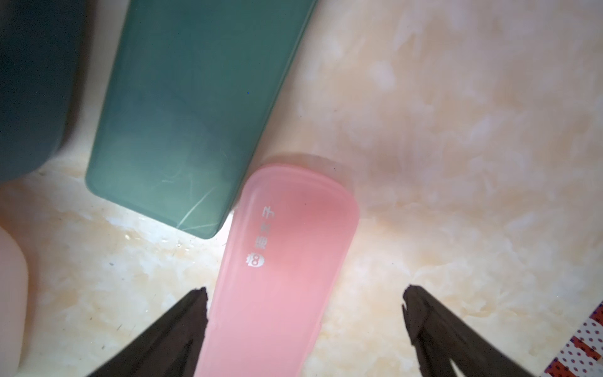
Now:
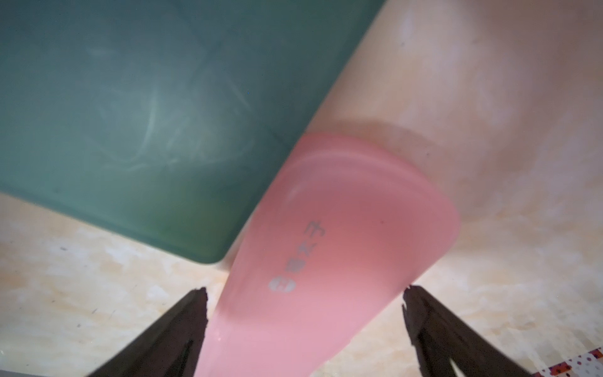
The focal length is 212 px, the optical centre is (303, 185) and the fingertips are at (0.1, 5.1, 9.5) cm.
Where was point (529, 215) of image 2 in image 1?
[419, 201]
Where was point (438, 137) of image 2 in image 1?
[336, 158]
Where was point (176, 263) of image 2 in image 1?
[186, 269]
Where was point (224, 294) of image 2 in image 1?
[217, 280]
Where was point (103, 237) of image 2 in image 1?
[140, 250]
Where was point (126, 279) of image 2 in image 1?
[149, 289]
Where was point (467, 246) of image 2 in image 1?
[388, 232]
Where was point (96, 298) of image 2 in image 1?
[123, 312]
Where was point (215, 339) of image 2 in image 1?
[213, 331]
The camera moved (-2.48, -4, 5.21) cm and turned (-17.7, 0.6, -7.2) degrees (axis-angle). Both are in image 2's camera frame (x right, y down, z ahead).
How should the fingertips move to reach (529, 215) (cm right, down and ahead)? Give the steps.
Match in image 1: (419, 201)
Lens distortion: small
Without the rotation = (419, 201) rotated by (17.7, -0.6, 7.2) degrees = (419, 150)
Parallax in x = 419 - 529 = -110 px
Pixels from centre = 419 - 303 = 116 px
Depth = (focal length · move right - pixels from centre · move ahead) / parallax = (212 · (-2.48) - 116 · 5.21) / (-110) = (-525.76 - 604.36) / (-110) = -1130.12 / (-110) = 10.3 cm
Right of the camera = (x - centre x) · depth / focal length = (529 - 303) · 10.3 / 212 = 11.0 cm
Down from the camera = (y - centre y) · depth / focal length = (215 - 185) · 10.3 / 212 = 1.5 cm
Offset = (right, down, depth) - fingertips = (11.0, 1.5, 10.3) - (0.1, 5.1, 9.5) = (10.9, -3.6, 0.8) cm
Between the fingers? no
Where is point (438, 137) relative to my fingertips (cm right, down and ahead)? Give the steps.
Match in image 1: (336, 158)
Lens distortion: small
Without the rotation = (336, 158) rotated by (17.7, -0.6, 7.2) degrees = (344, 91)
Parallax in x = 344 - 438 = -94 px
Pixels from centre = 344 - 303 = 41 px
Depth = (focal length · move right - pixels from centre · move ahead) / parallax = (212 · (-2.48) - 41 · 5.21) / (-94) = (-525.76 - 213.61) / (-94) = -739.37 / (-94) = 7.9 cm
Right of the camera = (x - centre x) · depth / focal length = (438 - 303) · 7.9 / 212 = 5.0 cm
Down from the camera = (y - centre y) · depth / focal length = (137 - 185) · 7.9 / 212 = -1.8 cm
Offset = (right, down, depth) - fingertips = (5.0, -1.8, 7.9) - (0.1, 5.1, 9.5) = (4.9, -6.9, -1.6) cm
Between the fingers? no
